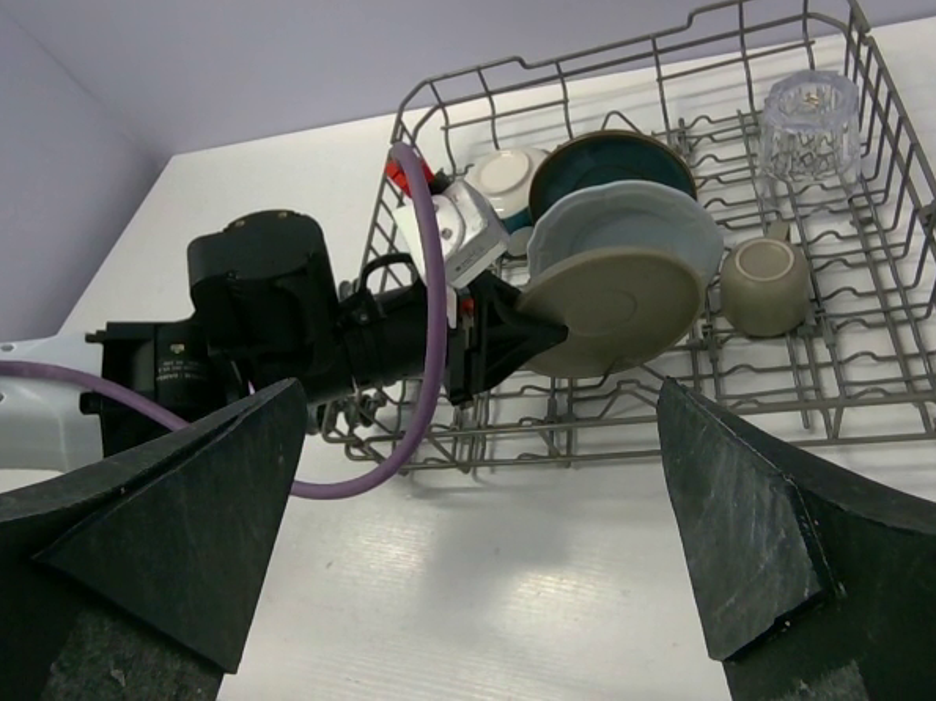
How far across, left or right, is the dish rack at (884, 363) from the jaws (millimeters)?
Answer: right: 278 mm
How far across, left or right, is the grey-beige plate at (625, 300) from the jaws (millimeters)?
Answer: right: 92 mm
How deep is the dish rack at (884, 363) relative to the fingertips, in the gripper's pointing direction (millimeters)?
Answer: 177 mm
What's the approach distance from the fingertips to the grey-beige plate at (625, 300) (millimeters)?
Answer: 209 mm
